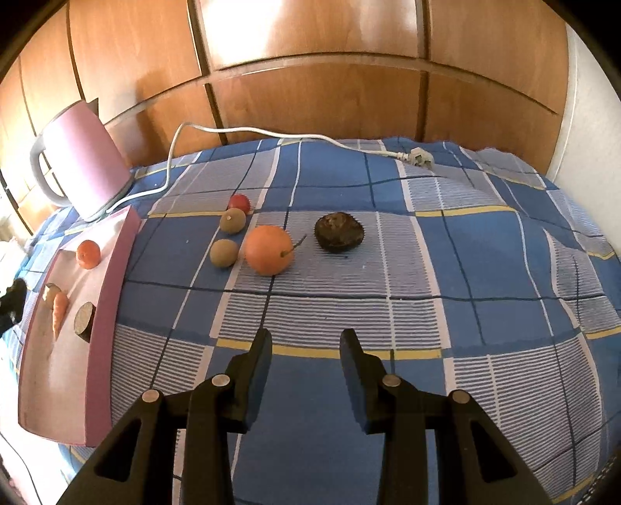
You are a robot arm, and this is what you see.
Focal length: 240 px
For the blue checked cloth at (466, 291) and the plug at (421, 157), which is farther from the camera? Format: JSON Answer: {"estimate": "plug"}
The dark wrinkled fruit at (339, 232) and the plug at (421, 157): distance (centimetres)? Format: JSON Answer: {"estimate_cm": 19.7}
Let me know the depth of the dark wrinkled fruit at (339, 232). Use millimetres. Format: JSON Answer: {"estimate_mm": 198}
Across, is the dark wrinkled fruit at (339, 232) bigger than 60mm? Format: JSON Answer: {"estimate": false}
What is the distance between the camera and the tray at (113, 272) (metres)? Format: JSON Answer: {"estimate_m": 0.185}
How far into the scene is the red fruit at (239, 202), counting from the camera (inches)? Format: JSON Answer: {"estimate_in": 9.7}
